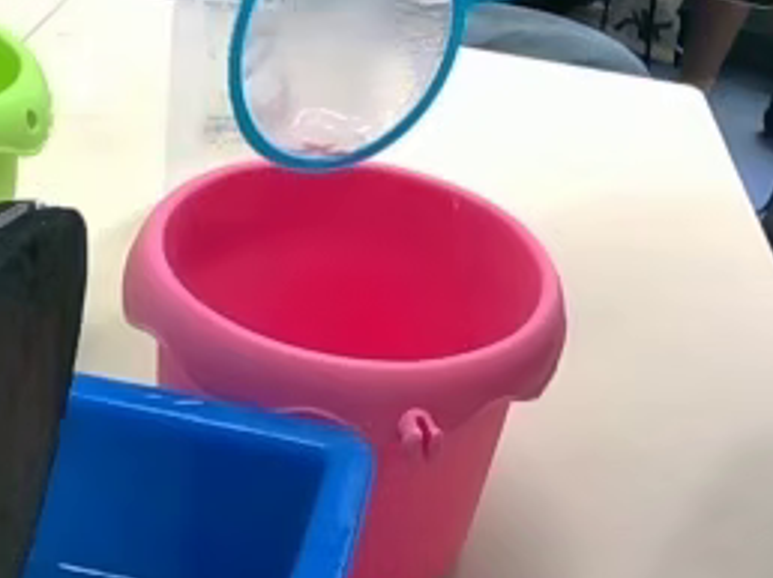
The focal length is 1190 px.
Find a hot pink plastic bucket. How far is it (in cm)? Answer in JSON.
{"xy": [373, 253], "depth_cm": 36.5}
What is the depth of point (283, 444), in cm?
25.7
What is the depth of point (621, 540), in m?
0.37
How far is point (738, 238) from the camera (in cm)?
56.8
